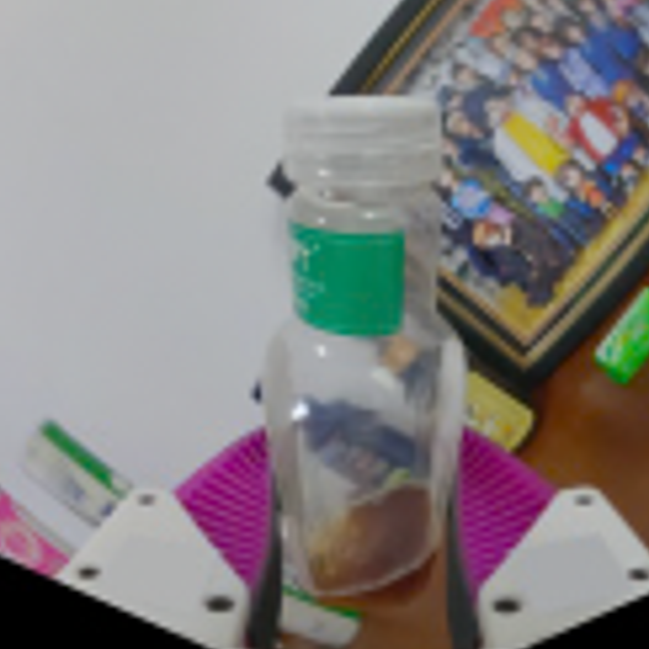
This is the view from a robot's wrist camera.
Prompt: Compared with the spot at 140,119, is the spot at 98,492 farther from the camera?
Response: No.

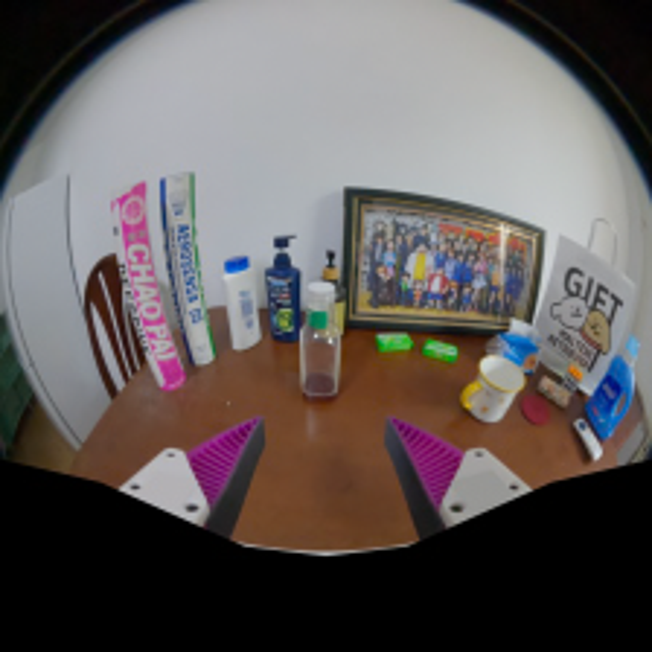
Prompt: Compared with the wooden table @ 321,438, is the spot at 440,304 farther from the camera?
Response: Yes.

